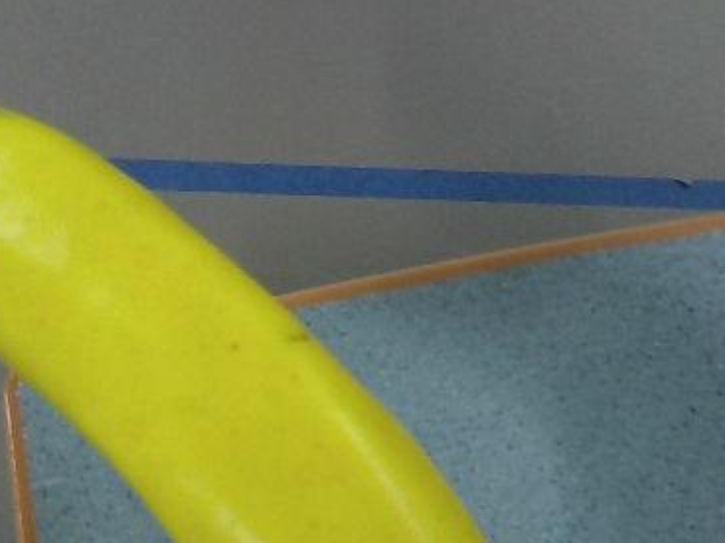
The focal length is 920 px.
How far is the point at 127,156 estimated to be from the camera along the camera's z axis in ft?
0.983

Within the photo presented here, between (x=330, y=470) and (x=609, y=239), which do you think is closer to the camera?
(x=330, y=470)

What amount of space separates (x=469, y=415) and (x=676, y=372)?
54 millimetres

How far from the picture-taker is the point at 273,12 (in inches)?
12.34

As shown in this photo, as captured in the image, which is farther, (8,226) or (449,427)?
(449,427)

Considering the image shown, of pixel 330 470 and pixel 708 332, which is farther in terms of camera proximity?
pixel 708 332

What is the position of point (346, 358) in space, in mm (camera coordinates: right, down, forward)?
(-4, 22, 231)

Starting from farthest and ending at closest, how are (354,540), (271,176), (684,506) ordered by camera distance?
1. (271,176)
2. (684,506)
3. (354,540)

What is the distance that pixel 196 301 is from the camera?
0.145 metres

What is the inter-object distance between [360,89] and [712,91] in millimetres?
118

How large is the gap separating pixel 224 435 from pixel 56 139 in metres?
0.061

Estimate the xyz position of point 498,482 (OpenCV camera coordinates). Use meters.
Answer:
(0.035, 0.054, 0.231)

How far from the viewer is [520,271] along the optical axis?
23.1 centimetres

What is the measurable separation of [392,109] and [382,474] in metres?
0.190

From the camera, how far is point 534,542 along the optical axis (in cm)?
22.8

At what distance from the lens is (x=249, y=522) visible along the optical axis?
13.4 centimetres

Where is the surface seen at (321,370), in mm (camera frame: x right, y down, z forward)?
(-6, 15, 143)

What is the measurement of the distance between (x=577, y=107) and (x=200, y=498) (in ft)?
0.706

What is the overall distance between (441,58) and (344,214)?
63 mm

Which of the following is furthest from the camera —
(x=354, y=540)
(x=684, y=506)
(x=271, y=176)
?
(x=271, y=176)

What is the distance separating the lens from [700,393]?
230mm

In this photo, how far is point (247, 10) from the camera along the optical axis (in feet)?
1.028

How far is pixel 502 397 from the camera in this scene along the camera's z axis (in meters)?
0.233
